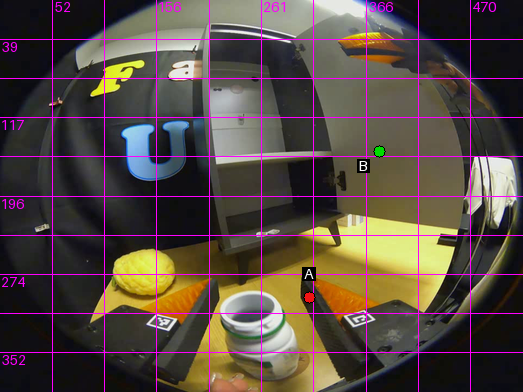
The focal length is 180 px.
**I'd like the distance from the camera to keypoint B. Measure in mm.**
340

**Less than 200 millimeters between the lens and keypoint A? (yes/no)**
Yes

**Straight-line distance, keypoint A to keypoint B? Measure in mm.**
398

